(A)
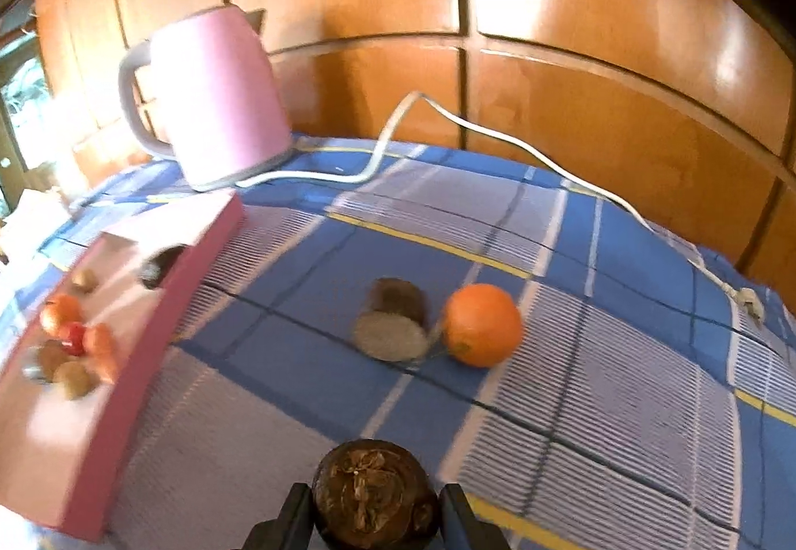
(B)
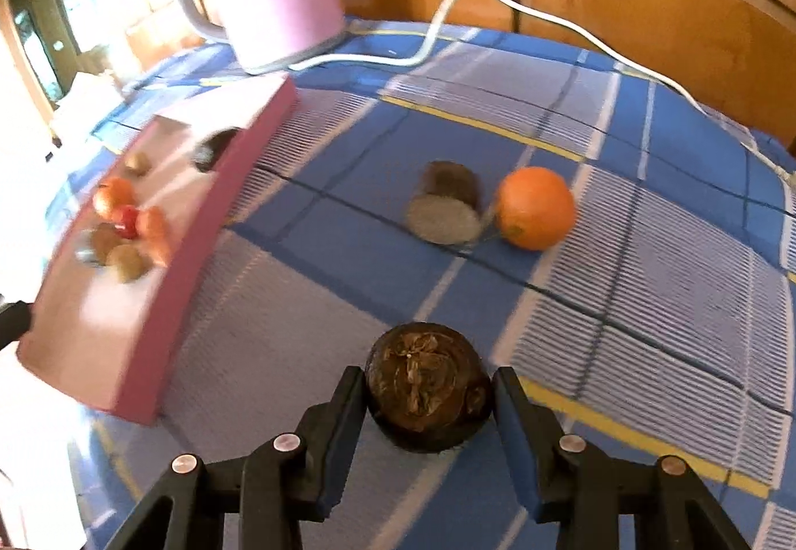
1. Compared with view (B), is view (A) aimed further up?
Yes.
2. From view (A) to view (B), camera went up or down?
Down.
